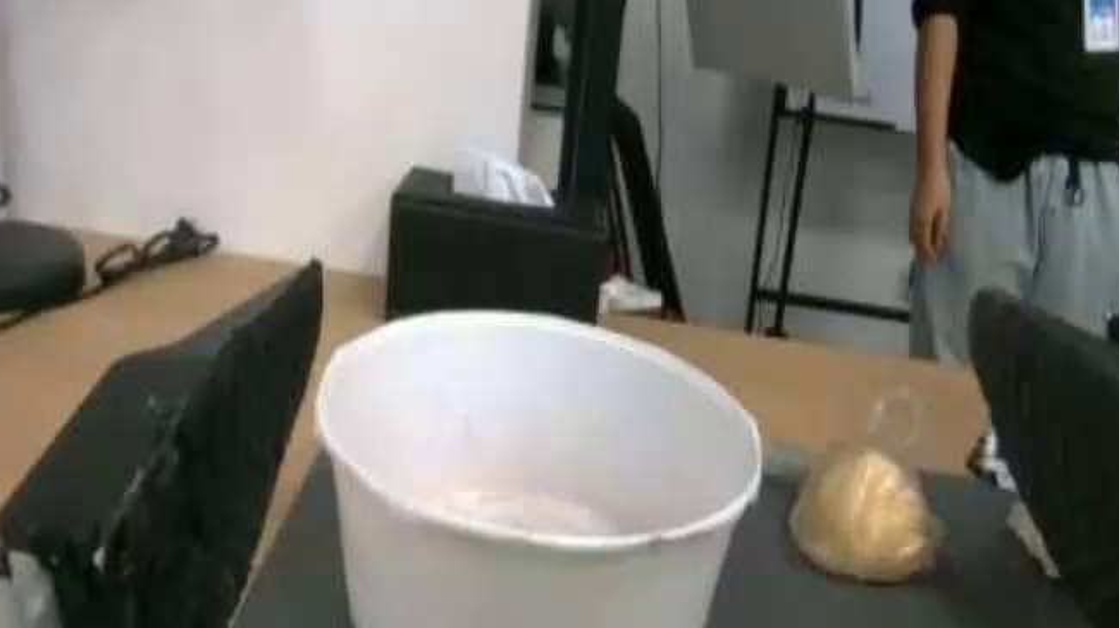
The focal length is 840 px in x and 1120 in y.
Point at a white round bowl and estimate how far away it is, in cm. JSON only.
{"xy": [546, 479], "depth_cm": 53.7}
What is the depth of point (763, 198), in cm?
286.7
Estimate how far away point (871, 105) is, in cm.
292.3
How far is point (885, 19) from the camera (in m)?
2.87
